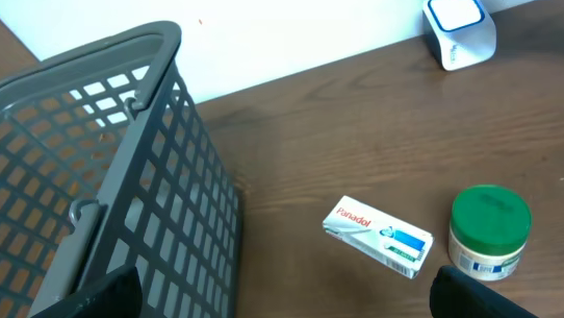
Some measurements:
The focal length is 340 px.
[request] what length is the white Panadol box
Answer in a sentence.
[reply] I'd put the white Panadol box at 121 mm.
[request] What gripper opening do I need for the white Panadol box? Answer in a sentence.
[reply] I'd say 51 mm.
[request] the white Panadol box or the green-lidded jar nearer to camera
Answer in a sentence.
[reply] The green-lidded jar is in front.
